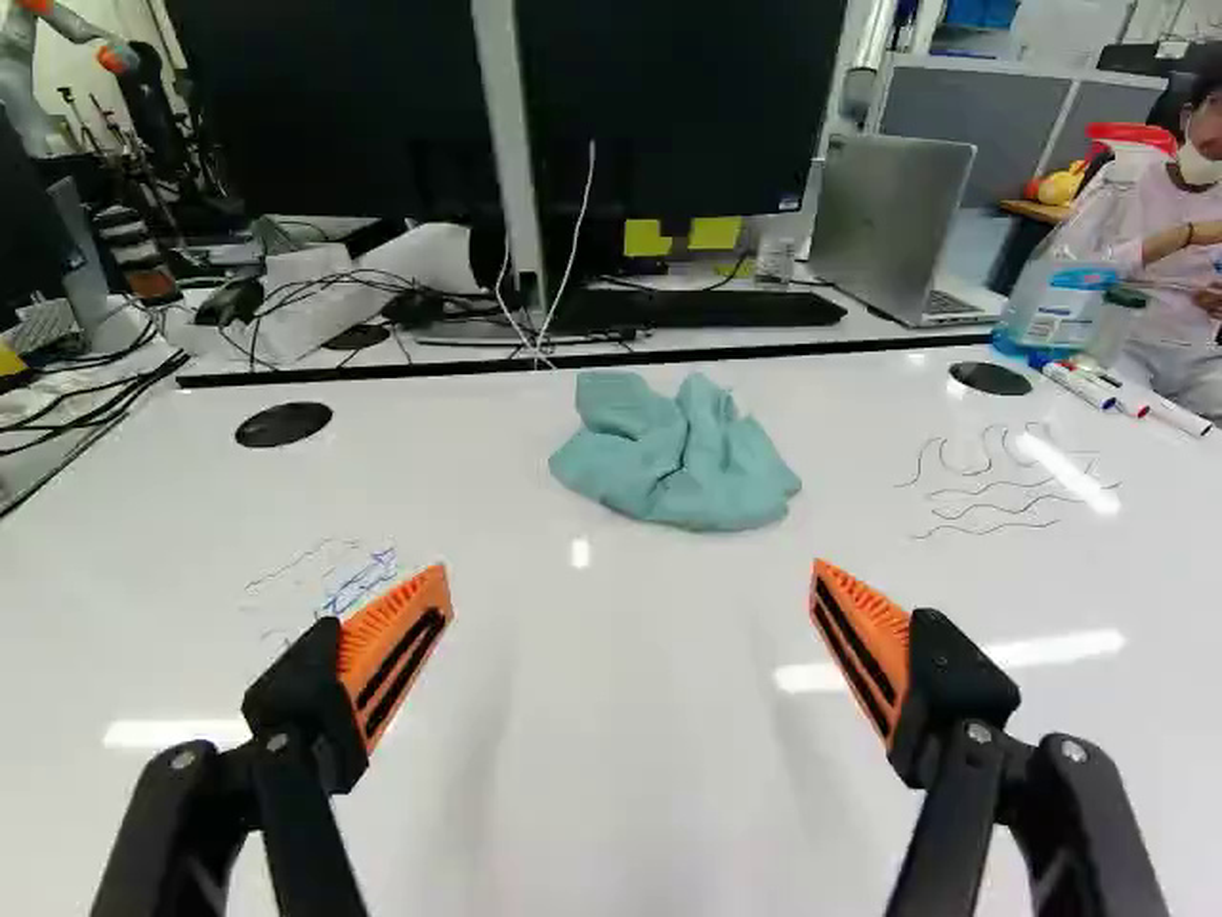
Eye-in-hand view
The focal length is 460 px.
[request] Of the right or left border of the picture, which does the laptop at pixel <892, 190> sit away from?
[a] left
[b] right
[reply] [a] left
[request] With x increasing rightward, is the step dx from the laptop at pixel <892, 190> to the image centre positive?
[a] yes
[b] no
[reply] [b] no
